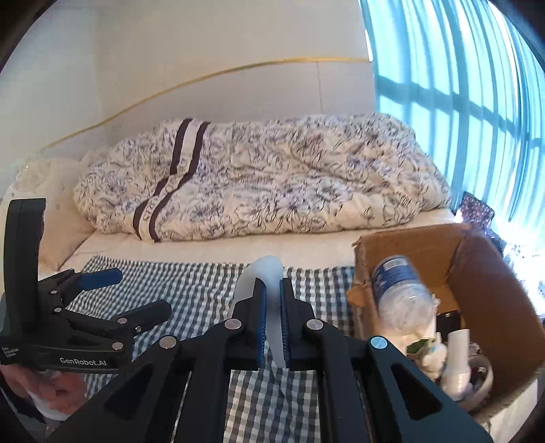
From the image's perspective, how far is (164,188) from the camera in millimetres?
748

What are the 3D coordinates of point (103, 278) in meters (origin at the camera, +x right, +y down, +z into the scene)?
(-0.181, 0.053, 0.167)

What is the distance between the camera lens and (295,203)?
0.526m

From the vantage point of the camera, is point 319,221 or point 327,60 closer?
point 319,221

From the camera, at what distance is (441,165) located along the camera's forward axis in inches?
42.96

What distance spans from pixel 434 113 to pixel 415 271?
1.395 metres

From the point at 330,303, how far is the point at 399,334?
7.12 inches

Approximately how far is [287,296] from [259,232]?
0.453 meters

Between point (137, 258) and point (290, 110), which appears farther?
point (290, 110)

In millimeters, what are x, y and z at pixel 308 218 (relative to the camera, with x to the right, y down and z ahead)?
(88, -25, 507)

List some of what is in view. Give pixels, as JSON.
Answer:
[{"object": "cardboard box", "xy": [491, 292]}]

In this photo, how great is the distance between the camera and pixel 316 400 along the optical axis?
209 millimetres

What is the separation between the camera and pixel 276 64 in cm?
91.2

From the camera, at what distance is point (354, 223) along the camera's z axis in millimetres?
486

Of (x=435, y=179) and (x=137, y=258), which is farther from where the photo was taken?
(x=137, y=258)

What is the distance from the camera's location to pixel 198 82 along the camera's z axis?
1.005m

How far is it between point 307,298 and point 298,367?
12.28 inches

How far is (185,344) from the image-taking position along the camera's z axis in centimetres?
6.6
